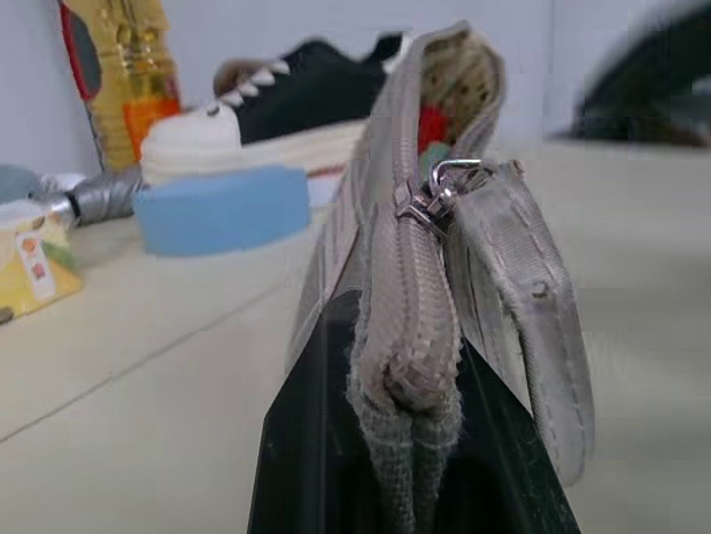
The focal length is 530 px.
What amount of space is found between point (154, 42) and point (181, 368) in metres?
0.42

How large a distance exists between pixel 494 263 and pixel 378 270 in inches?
0.60

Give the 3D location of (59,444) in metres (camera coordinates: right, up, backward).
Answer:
(-0.128, -0.077, -0.221)

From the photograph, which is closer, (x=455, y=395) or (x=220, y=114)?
(x=455, y=395)

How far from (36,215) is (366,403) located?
0.35 meters

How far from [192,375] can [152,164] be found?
0.25 meters

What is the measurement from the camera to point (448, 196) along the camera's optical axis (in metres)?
0.08

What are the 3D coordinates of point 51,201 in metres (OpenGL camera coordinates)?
(-0.273, 0.059, -0.460)

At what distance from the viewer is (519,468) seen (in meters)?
0.06

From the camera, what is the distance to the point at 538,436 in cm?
6.4

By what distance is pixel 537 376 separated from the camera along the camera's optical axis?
7.4 centimetres

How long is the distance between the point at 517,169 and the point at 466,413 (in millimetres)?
36

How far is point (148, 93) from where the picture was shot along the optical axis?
0.55m

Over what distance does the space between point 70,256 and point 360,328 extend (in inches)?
13.88

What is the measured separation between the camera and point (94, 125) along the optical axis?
1.837 feet

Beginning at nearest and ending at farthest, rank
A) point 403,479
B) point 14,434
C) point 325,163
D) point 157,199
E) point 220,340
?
point 403,479, point 14,434, point 220,340, point 157,199, point 325,163

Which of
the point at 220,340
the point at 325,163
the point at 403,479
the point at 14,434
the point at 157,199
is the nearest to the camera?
the point at 403,479

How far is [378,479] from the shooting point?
0.193ft

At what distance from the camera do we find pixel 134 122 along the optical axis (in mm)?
543

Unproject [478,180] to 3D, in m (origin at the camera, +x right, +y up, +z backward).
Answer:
(0.018, 0.013, -0.080)

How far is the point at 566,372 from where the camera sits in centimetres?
7.4

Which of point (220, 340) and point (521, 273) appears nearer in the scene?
point (521, 273)

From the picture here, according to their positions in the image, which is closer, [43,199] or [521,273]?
[521,273]
